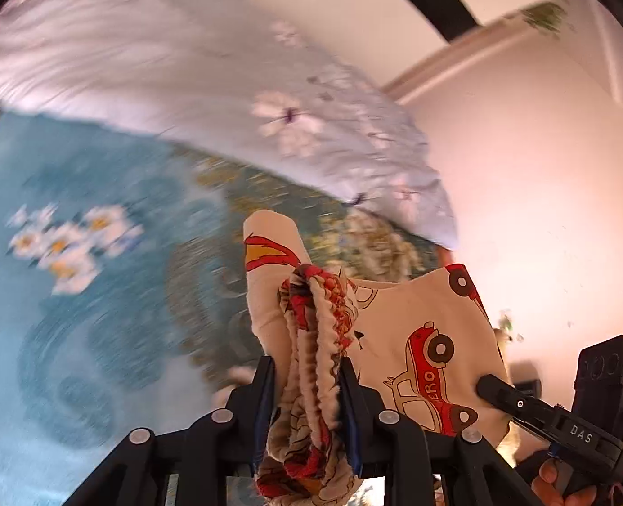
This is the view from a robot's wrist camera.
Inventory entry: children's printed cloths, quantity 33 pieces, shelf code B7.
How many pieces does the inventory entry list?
The inventory entry lists 33 pieces.

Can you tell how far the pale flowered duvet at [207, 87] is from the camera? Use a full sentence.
The estimated depth of the pale flowered duvet at [207, 87] from the camera is 18.9 in.

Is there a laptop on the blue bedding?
No, there is no laptop on the blue bedding.

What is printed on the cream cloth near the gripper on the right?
A red car

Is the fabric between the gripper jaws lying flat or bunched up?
Bunched up

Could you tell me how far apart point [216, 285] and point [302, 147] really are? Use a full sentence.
Measured point to point, point [216, 285] and point [302, 147] are 15.0 in apart.

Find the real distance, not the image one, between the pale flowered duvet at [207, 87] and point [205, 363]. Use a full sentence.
The 3D distance between the pale flowered duvet at [207, 87] and point [205, 363] comes to 20.8 in.

